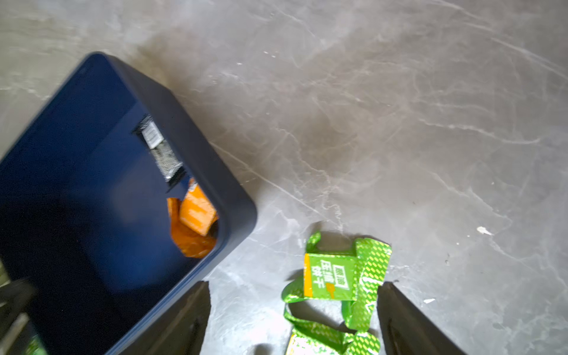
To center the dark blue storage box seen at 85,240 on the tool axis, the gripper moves 23 centimetres to the left and 7 centimetres down.
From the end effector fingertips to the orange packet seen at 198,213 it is 12 centimetres.
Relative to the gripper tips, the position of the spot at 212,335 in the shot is lower.
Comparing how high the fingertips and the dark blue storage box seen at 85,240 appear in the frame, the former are lower.
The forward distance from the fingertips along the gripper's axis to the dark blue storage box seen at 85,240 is 11 centimetres.
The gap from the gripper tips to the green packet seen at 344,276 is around 8 centimetres.
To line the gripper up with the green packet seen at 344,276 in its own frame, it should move 4 centimetres to the right and 5 centimetres down.
